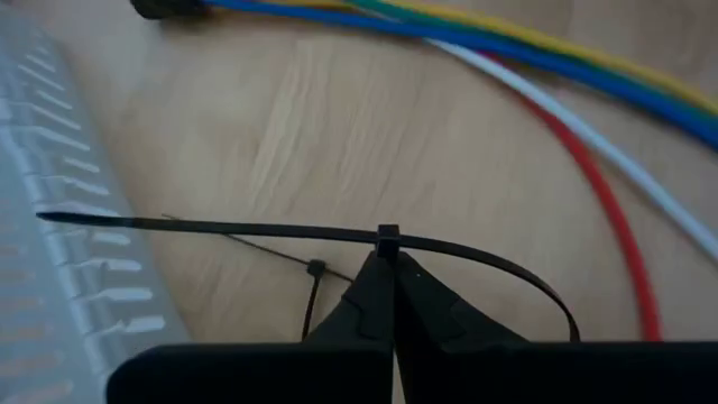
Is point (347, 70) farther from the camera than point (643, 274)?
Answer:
yes
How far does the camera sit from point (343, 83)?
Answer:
The camera is 0.178 meters from point (343, 83).
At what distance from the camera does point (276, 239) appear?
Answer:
0.166 meters, roughly.
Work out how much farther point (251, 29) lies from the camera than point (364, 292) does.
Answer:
It's 0.118 meters deeper.
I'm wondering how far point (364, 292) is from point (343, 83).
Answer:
Approximately 0.128 meters.
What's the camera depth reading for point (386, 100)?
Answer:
0.172 meters, roughly.
